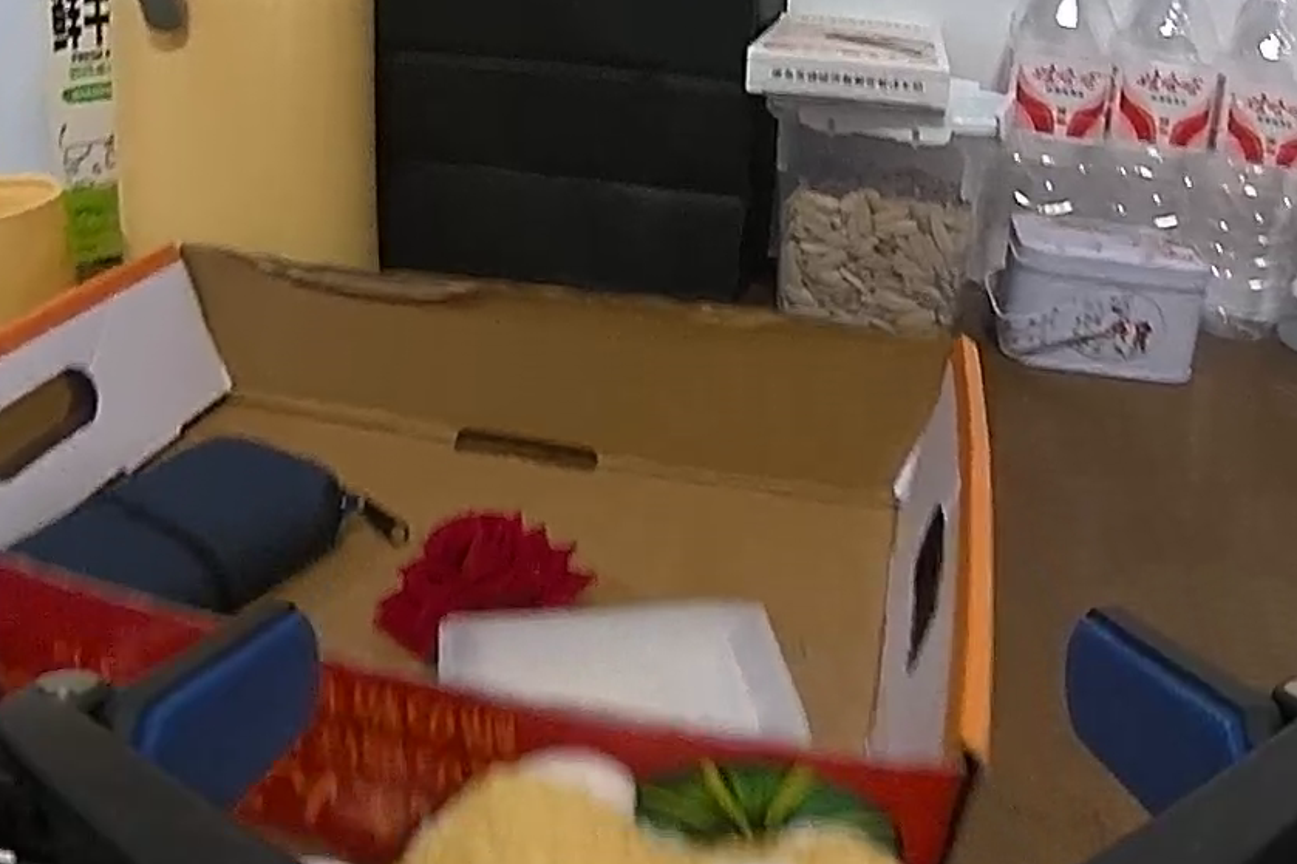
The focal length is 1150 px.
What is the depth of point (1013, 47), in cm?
64.5
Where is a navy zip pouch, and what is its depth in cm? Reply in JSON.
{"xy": [201, 520], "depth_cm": 33.6}
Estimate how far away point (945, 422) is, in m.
0.38
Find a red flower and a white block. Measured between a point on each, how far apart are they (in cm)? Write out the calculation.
Red flower: pixel (487, 574), depth ≈ 32.1 cm
White block: pixel (619, 666), depth ≈ 26.7 cm
Offset in the image plane ≈ 4.3 cm
Depth offset = 32.1 − 26.7 = 5.4 cm
Distance = √(offset in the image plane² + depth offset²) = √(4.3² + 5.4²) = 6.9 cm
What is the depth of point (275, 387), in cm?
47.1
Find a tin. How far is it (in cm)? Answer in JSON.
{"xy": [1106, 311], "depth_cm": 56.3}
